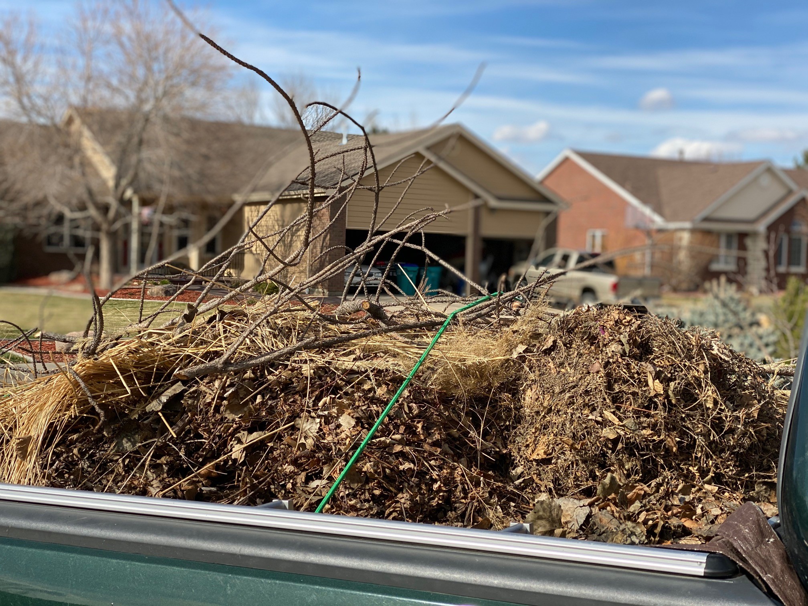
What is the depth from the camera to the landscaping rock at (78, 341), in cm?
297.9
